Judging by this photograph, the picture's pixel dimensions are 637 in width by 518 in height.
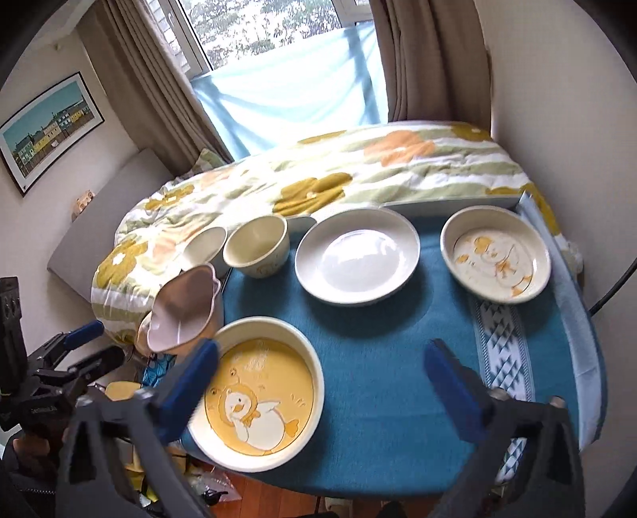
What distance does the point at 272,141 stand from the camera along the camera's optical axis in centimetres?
144.6

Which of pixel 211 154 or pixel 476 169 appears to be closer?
pixel 476 169

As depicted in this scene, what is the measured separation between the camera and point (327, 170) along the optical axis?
2.967ft

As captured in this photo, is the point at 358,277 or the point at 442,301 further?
the point at 358,277

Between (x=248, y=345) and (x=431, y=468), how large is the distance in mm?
270

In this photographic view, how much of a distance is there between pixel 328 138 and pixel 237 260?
909 mm

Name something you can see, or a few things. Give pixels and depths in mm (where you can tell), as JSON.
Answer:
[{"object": "small duck plate", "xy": [497, 255], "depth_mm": 287}, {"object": "pink heart-shaped bowl", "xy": [185, 315], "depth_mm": 391}, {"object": "plain white plate", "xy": [357, 261], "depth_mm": 348}, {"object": "flowered quilt", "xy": [359, 171], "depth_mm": 846}, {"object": "blue table", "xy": [379, 359], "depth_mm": 259}, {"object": "floor", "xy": [259, 495]}]

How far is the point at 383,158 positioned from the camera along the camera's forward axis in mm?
862

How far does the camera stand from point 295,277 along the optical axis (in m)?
0.379

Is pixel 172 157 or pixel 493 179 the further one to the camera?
pixel 172 157

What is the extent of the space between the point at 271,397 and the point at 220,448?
96 millimetres

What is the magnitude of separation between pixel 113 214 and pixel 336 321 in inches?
55.26

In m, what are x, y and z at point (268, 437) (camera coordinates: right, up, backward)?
(-0.056, -0.197, -0.217)

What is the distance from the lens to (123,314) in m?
0.726

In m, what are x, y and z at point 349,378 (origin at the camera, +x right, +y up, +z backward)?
(0.036, -0.135, -0.255)

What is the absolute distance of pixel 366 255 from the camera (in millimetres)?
351

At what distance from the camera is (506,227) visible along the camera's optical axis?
301 mm

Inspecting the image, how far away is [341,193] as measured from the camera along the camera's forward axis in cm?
78.5
